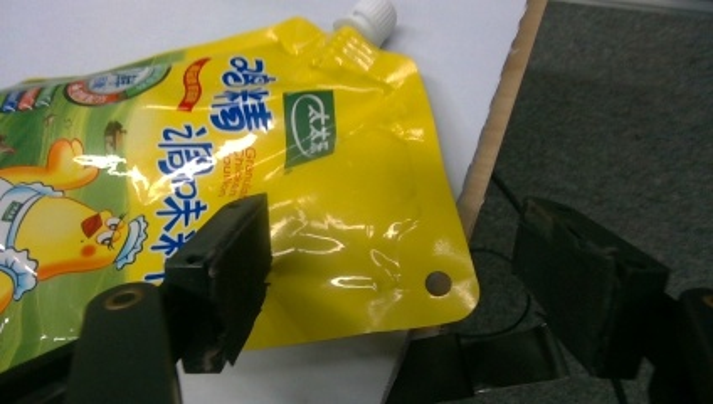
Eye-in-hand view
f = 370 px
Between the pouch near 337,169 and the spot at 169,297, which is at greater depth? the pouch near 337,169
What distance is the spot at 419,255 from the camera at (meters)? 0.107m
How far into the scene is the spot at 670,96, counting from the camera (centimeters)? 82.2cm
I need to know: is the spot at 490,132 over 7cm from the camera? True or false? true
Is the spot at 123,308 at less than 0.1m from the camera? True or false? true
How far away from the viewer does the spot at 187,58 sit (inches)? 6.5in
